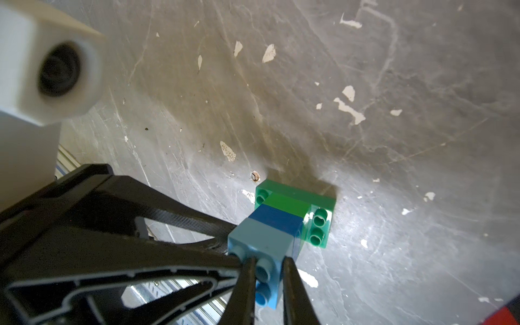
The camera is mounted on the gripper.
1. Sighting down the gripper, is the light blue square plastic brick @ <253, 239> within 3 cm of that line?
yes
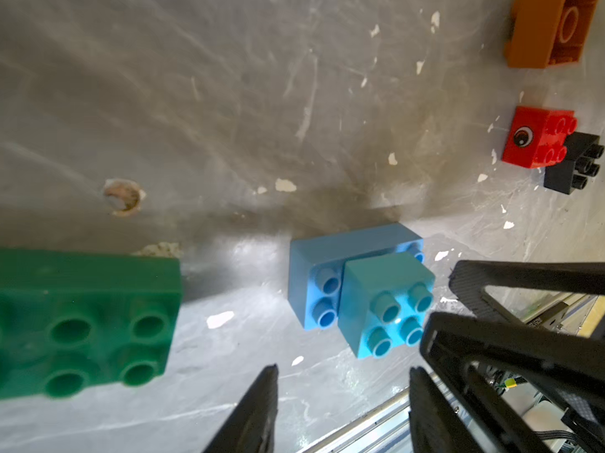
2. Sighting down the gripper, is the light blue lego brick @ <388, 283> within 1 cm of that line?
no
